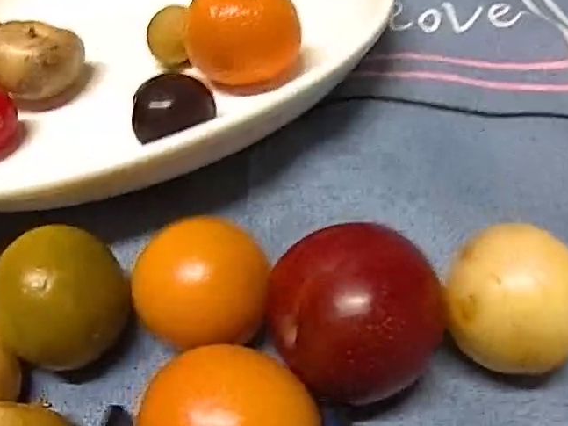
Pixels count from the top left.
<question>Knock the red plum into the pale yellow fruit seen at (521,296): which way does the pale yellow fruit seen at (521,296) go on camera, left or right?</question>
<answer>right</answer>
<question>Suppose the red plum got nudged directly toward the pale yellow fruit seen at (521,296). Would it move to the right or left in the image?</question>
<answer>right</answer>
<question>Which direction, right or left, would you tug the white oval plate seen at (93,174) to get it nearer the middle of the image?</question>
<answer>right</answer>
